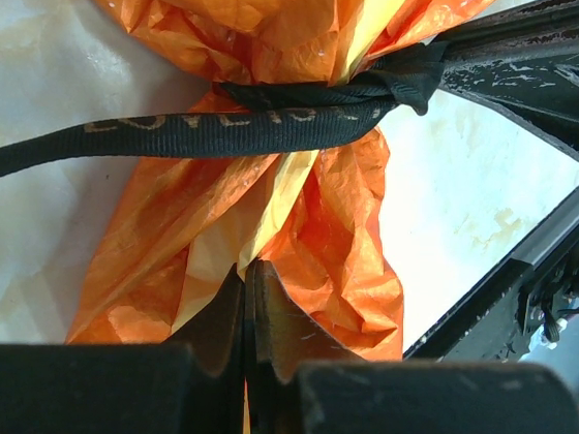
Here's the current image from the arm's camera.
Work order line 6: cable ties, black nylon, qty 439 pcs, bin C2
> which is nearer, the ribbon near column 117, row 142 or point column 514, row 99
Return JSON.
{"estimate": "ribbon near column 117, row 142"}
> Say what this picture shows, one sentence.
A crinkled orange plastic bag or sheet is cinched by a dark knotted strap, with black gripper fingers reaching in from the bottom.
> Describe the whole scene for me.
Crumpled orange plastic with a yellow strip lies on a pale, marked surface, and a dark strap with worn light markings is tied around its middle. Black gripper fingers point up from the bottom edge. Black, shiny material and a dark edge show on the right, with some small cluttered items at the far right.
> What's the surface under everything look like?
Pale, off-white, with some stains
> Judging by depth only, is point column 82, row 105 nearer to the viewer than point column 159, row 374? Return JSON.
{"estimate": false}
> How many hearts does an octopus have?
An octopus has three hearts.
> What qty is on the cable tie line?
The quantity is 439 pcs.
